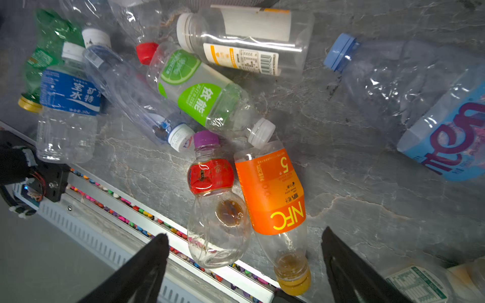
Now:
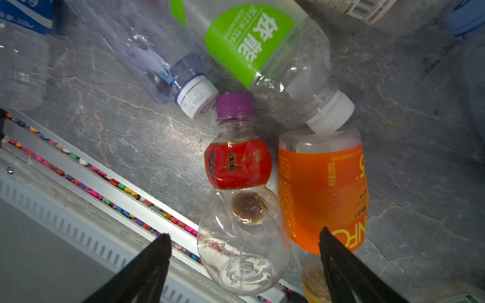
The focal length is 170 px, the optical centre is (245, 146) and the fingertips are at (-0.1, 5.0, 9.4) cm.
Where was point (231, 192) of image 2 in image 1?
[203, 196]
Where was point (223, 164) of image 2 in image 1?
[197, 177]
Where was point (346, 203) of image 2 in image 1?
[276, 192]
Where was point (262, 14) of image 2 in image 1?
[203, 87]
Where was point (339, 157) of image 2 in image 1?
[262, 160]
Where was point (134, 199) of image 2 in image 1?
[150, 220]
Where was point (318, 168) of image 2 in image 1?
[251, 169]
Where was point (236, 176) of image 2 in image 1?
[204, 184]
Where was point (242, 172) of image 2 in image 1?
[208, 181]
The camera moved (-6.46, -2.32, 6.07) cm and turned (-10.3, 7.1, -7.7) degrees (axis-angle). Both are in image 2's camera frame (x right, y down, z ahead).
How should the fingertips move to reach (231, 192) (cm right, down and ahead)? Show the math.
In image 1: (203, 196)
Lens distortion: small
Without the rotation = (203, 196) rotated by (10.3, -7.1, 7.7) degrees = (177, 158)
Parallax in x = 177 - 231 = -54 px
Pixels from centre = 177 - 245 = -68 px
Depth = (focal length * move right - pixels from centre * move ahead) / parallax = (170 * (-6.46) - (-68) * 6.07) / (-54) = (-1098.2 - (-412.76)) / (-54) = -685.44 / (-54) = 12.7 cm
Right of the camera = (x - centre x) * depth / focal length = (231 - 245) * 12.7 / 170 = -1.0 cm
Down from the camera = (y - centre y) * depth / focal length = (192 - 146) * 12.7 / 170 = 3.4 cm
From the fingertips = (right, down, depth) - fingertips = (-1.0, 3.4, 12.7) - (-0.1, 5.0, 9.4) = (-0.9, -1.6, 3.3) cm
Between the fingers? no
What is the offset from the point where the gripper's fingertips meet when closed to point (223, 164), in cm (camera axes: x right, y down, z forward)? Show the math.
In image 1: (197, 177)
Lens distortion: small
Without the rotation = (197, 177) rotated by (10.3, -7.1, 7.7) degrees = (172, 139)
Parallax in x = 172 - 223 = -51 px
Pixels from centre = 172 - 245 = -73 px
Depth = (focal length * move right - pixels from centre * move ahead) / parallax = (170 * (-6.46) - (-73) * 6.07) / (-51) = (-1098.2 - (-443.11)) / (-51) = -655.09 / (-51) = 12.8 cm
Right of the camera = (x - centre x) * depth / focal length = (223 - 245) * 12.8 / 170 = -1.7 cm
Down from the camera = (y - centre y) * depth / focal length = (164 - 146) * 12.8 / 170 = 1.4 cm
From the fingertips = (right, down, depth) - fingertips = (-1.7, 1.4, 12.8) - (-0.1, 5.0, 9.4) = (-1.6, -3.6, 3.4) cm
Between the fingers? no
